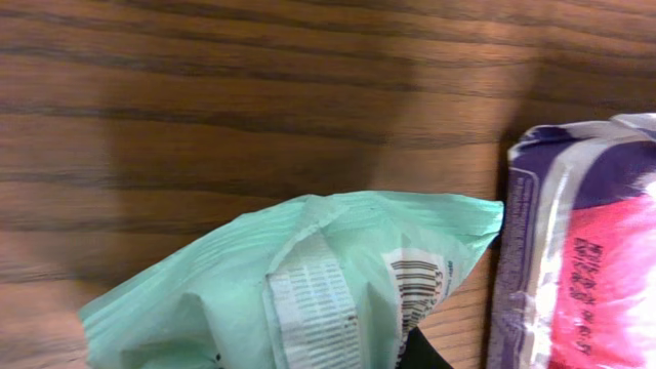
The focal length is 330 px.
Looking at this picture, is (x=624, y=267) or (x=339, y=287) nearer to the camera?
(x=339, y=287)

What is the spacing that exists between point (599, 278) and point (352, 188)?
7.2cm

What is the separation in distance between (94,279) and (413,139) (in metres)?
0.096

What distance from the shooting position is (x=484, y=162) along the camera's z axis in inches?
4.43

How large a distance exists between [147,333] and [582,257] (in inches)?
4.37

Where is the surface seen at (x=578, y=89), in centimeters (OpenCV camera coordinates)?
(8.9, -3.4, 11.8)

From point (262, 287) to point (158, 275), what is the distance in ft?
0.095

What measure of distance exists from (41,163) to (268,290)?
62 millimetres

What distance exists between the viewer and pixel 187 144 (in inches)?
3.33

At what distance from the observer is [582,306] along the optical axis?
95 millimetres

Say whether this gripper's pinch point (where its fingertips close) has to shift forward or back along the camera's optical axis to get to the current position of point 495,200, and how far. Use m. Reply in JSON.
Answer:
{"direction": "forward", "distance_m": 0.022}

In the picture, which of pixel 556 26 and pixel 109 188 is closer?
pixel 109 188

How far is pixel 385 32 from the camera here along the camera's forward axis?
0.093 meters

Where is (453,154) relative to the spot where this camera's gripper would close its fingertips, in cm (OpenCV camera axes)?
(4.1, -4.4, 1.3)

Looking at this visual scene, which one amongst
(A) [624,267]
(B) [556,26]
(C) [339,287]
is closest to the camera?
(C) [339,287]

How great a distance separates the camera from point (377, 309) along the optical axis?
0.211 ft

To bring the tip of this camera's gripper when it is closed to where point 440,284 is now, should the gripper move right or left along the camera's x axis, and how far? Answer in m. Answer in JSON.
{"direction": "right", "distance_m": 0.025}

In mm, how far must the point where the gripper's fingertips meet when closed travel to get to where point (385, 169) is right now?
43

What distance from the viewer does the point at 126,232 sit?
0.278 feet

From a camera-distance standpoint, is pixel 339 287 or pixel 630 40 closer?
pixel 339 287

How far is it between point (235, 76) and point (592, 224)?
0.101 meters

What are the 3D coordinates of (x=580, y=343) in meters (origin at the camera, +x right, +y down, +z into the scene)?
(0.075, 0.048, 0.099)

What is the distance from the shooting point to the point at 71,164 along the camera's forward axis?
0.256 feet

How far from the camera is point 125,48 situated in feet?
0.251

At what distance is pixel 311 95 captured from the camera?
9.1 centimetres

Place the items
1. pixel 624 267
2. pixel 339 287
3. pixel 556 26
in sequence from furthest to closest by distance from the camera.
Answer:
pixel 556 26, pixel 624 267, pixel 339 287

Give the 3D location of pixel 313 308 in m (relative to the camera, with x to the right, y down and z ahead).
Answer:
(-0.003, 0.023, 0.061)
